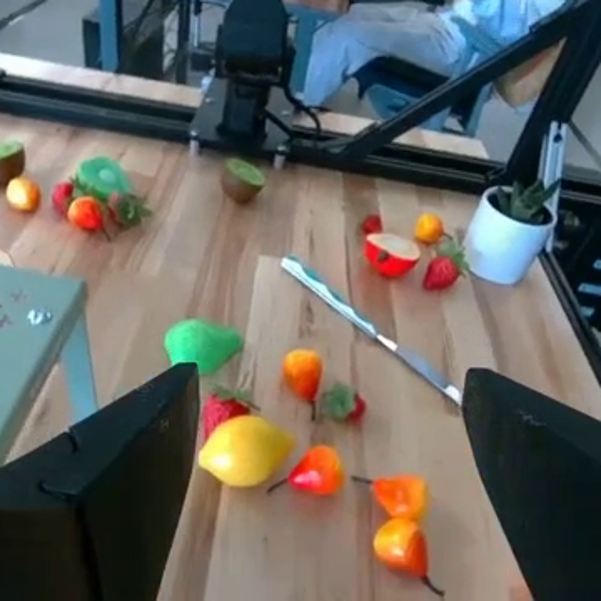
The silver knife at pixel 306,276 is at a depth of 50.9 centimetres.
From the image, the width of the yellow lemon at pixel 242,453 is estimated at 4.5 centimetres.
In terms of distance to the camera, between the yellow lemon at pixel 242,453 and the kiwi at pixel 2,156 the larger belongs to the kiwi.
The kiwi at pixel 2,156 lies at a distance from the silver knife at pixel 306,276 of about 32.6 centimetres.
